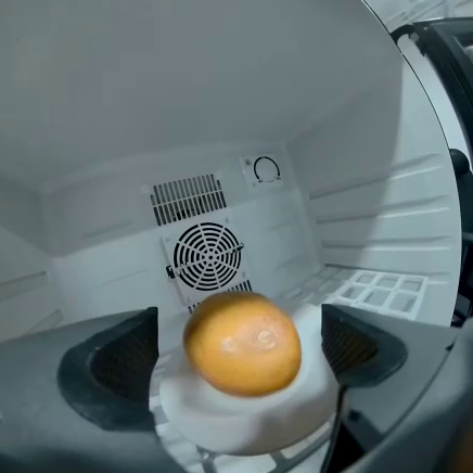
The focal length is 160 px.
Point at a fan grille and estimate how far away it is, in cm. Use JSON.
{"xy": [206, 256], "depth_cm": 18.7}
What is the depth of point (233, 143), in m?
0.219
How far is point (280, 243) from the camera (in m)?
0.240
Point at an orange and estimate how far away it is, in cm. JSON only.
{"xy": [241, 343], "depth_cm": 7.6}
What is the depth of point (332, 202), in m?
0.217
